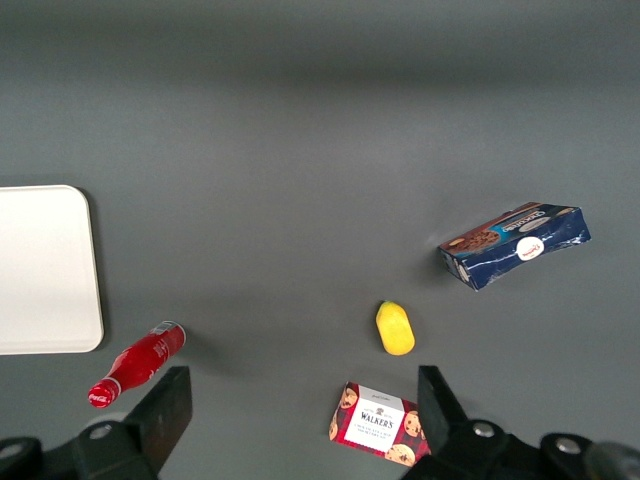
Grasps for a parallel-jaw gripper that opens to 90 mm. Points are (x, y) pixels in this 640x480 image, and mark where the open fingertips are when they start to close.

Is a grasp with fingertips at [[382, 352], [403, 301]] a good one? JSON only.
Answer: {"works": true}

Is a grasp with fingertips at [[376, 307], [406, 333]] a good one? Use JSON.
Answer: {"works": false, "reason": "finger_hits_object"}

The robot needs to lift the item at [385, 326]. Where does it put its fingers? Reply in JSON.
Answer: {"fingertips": [[372, 333], [414, 321]]}

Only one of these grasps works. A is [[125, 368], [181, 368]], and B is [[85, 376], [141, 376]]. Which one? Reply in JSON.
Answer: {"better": "B", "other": "misses"}

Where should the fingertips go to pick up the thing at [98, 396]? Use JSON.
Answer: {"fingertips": [[111, 356], [121, 412]]}

